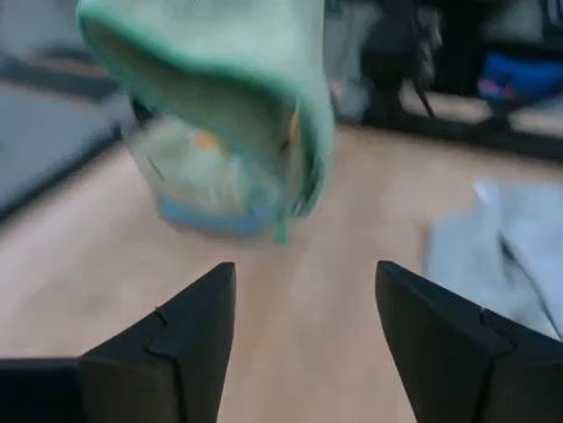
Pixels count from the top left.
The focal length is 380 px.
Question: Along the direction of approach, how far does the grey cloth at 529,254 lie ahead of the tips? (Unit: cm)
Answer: Around 24.3 cm

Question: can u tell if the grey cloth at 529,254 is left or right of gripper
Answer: Right

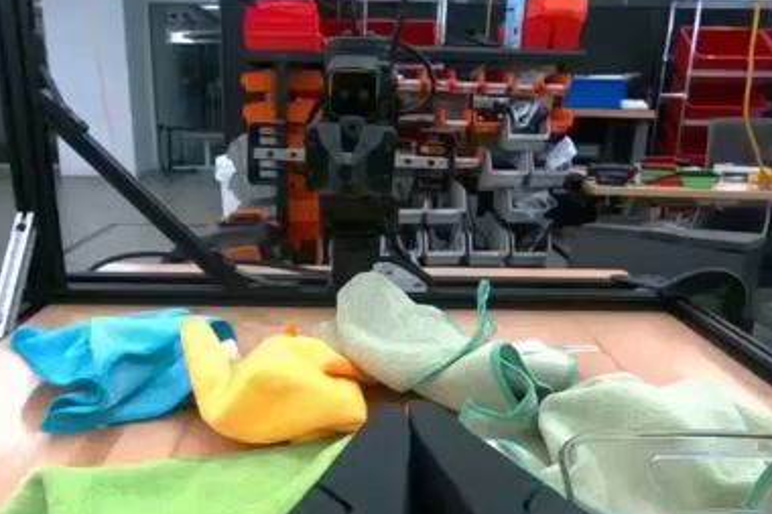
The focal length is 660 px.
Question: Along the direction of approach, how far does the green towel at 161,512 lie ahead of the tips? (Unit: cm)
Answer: Around 22.2 cm

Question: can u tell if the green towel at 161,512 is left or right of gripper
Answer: Left

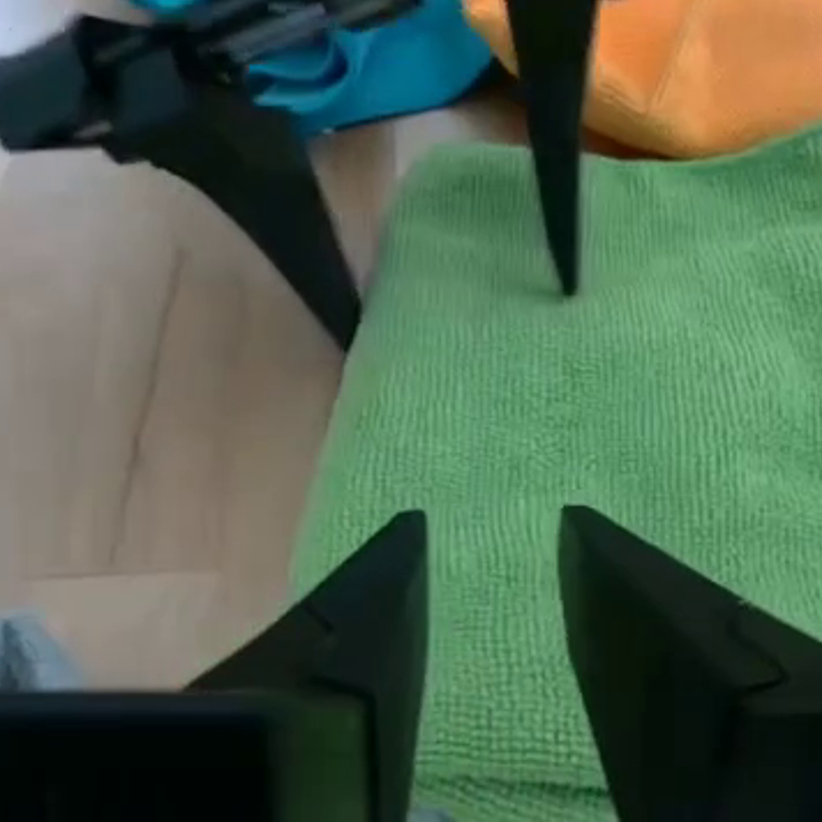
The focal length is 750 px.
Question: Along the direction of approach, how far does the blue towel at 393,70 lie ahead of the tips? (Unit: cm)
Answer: Around 21.4 cm

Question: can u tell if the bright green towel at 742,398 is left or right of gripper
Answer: Right

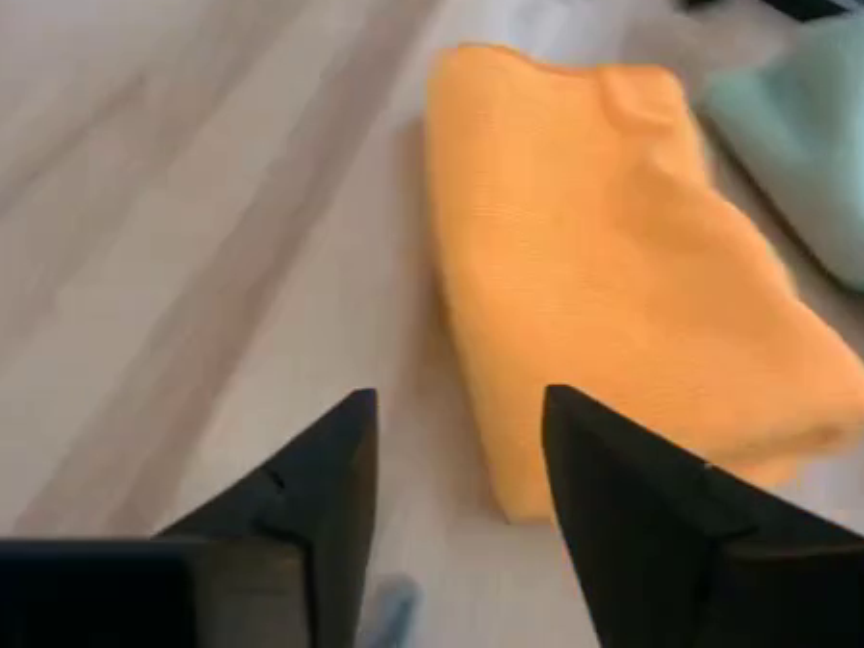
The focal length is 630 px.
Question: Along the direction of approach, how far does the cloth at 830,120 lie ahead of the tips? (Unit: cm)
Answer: Around 18.1 cm

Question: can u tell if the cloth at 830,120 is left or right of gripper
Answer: Right

